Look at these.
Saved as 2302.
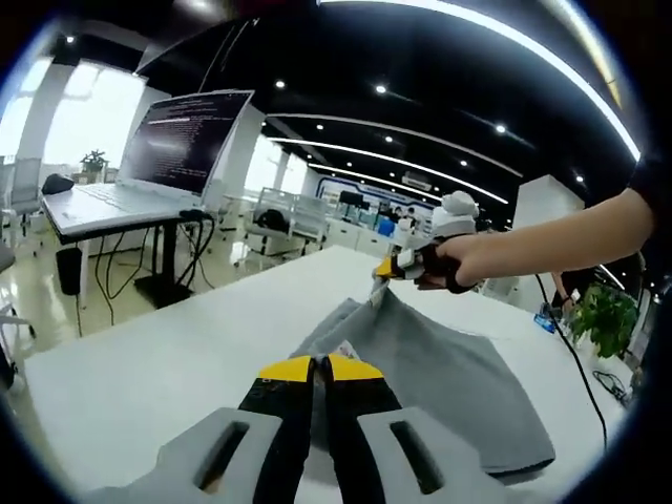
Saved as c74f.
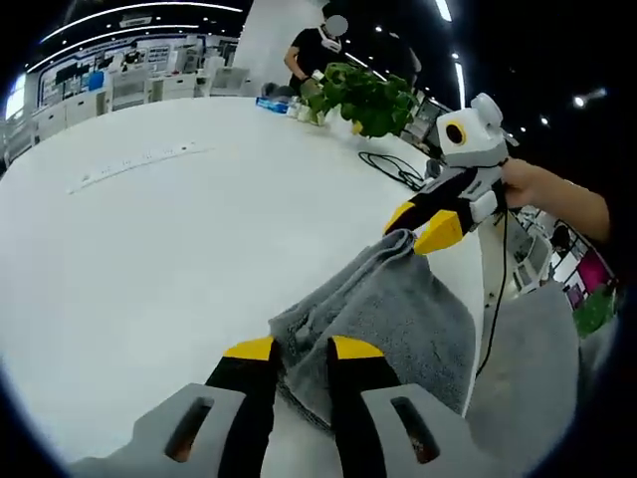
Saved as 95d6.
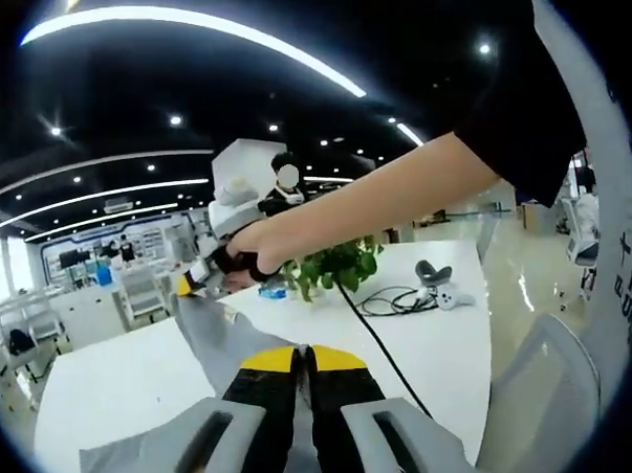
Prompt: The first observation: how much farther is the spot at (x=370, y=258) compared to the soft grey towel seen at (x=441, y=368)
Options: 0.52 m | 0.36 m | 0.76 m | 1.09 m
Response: 0.76 m

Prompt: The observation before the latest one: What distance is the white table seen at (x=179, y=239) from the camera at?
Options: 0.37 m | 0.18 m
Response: 0.18 m

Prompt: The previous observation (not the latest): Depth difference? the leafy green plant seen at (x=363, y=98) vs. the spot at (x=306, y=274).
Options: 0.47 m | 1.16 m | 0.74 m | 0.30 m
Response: 0.30 m

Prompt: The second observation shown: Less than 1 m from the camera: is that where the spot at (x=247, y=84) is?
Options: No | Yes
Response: No

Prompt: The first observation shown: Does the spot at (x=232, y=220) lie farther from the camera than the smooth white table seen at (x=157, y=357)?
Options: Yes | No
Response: Yes

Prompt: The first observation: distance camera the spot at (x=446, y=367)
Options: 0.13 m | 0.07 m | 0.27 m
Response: 0.27 m

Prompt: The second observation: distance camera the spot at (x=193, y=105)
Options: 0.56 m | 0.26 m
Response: 0.56 m

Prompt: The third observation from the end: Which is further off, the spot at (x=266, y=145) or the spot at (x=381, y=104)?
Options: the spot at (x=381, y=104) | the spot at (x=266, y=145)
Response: the spot at (x=266, y=145)

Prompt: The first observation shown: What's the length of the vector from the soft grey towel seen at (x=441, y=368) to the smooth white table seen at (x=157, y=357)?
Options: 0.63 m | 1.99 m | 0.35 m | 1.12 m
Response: 0.35 m

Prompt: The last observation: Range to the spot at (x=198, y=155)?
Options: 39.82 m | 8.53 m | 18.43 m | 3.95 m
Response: 3.95 m

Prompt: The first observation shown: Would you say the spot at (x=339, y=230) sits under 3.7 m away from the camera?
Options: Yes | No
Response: Yes

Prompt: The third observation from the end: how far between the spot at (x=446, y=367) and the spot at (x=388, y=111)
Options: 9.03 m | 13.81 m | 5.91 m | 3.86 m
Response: 3.86 m

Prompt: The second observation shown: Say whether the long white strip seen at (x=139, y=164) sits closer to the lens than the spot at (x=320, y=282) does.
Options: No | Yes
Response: No

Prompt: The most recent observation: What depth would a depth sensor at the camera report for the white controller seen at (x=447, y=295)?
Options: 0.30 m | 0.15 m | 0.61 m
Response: 0.61 m

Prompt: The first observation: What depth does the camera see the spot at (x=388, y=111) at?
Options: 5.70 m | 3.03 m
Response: 3.03 m

